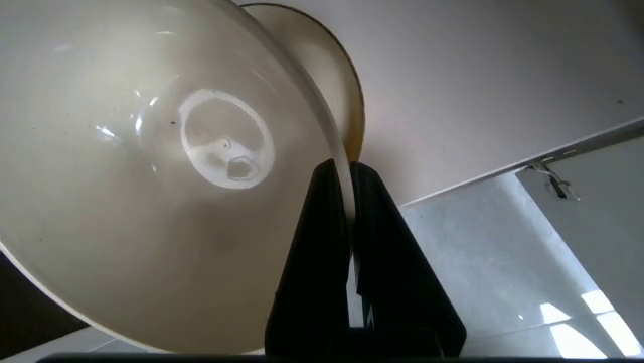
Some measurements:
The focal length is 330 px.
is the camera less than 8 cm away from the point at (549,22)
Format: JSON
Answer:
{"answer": false}
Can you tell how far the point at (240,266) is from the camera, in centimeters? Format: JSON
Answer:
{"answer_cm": 16.5}
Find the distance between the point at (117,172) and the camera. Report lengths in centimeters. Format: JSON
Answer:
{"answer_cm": 16.8}
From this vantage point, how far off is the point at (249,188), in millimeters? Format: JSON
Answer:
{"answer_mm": 177}
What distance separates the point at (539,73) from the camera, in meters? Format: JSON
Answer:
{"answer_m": 0.176}
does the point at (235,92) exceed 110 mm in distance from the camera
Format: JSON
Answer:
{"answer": true}
